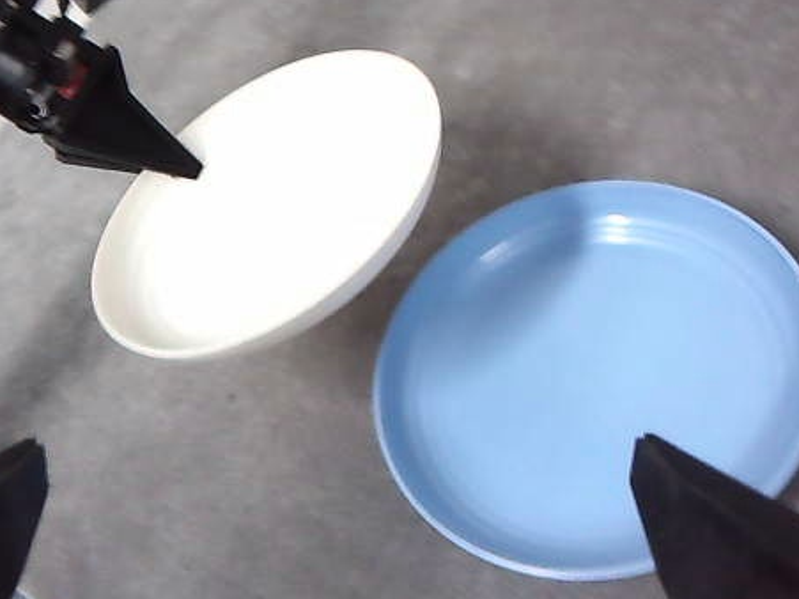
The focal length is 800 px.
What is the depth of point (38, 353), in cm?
59.3
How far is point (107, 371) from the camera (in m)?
0.546
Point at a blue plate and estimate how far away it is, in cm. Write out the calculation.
Pixel: (606, 371)
Edge pixels: (405, 494), (792, 257)
Size in the image = sqrt((792 - 405)^2 + (494 - 257)^2) = 454 px
True size ≈ 19.8 cm
Depth = focal length * true size / size in the image = 800 * 19.8 / 454 = 34.9 cm
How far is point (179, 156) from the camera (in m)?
0.442
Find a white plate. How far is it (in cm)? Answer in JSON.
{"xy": [273, 204], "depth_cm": 43.2}
